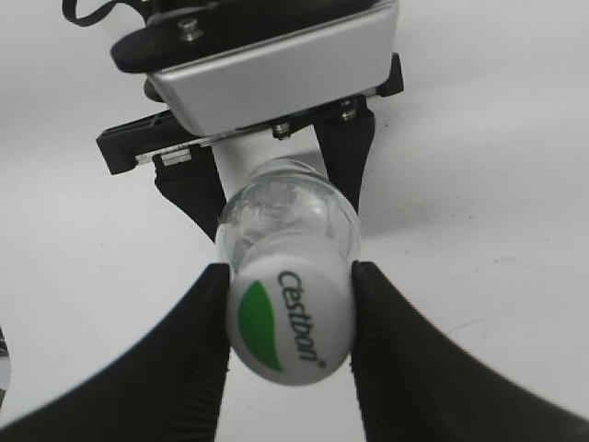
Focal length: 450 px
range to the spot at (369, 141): 21 cm
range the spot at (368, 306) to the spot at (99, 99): 23 cm
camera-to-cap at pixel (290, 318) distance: 10 cm
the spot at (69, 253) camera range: 28 cm
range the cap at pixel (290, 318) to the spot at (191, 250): 20 cm
